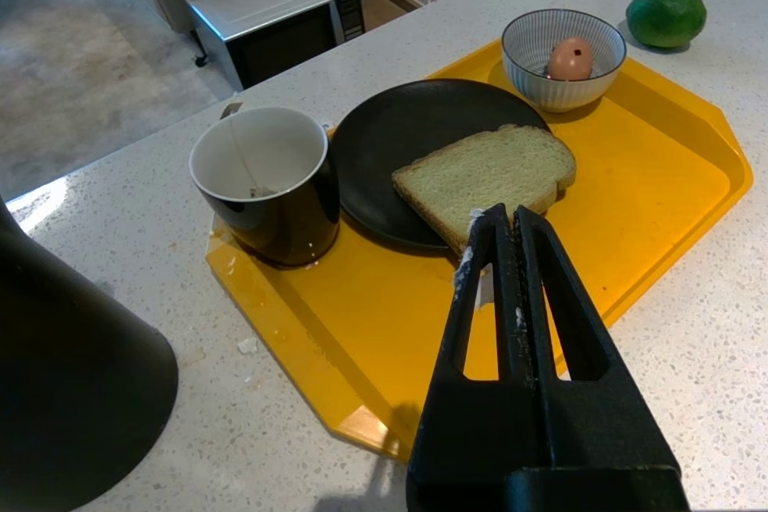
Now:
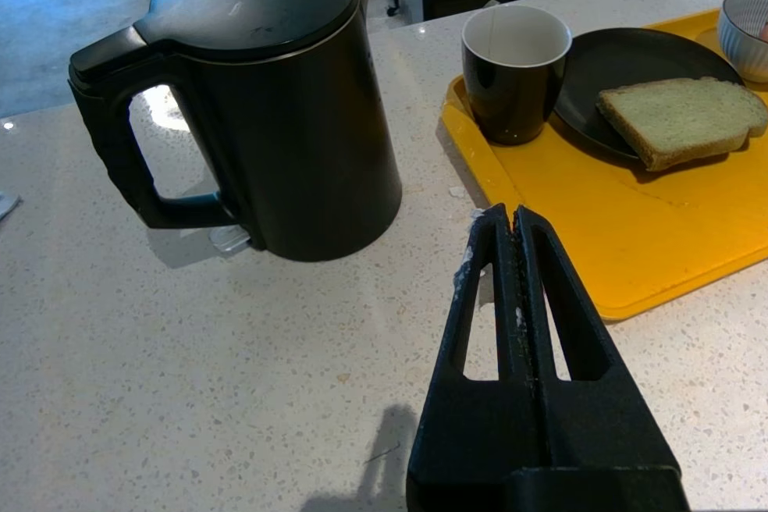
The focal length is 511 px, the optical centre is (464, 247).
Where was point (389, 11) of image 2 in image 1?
[198, 61]
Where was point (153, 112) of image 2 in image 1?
out of view
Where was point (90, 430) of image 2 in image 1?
out of view
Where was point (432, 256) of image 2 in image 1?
[228, 449]
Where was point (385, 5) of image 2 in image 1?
[192, 56]
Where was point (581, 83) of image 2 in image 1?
[373, 163]
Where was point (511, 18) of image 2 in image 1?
[252, 128]
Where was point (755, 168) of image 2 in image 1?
[577, 216]
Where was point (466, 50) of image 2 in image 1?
[197, 188]
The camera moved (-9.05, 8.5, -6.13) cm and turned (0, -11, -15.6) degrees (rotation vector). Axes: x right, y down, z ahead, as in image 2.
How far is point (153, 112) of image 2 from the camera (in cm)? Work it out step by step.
Match in image 1: out of view, so can't triangulate
Estimated depth ≈ 50.4 cm
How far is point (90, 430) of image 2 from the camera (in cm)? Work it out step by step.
Match in image 1: out of view, so can't triangulate
Estimated depth ≈ 32.7 cm
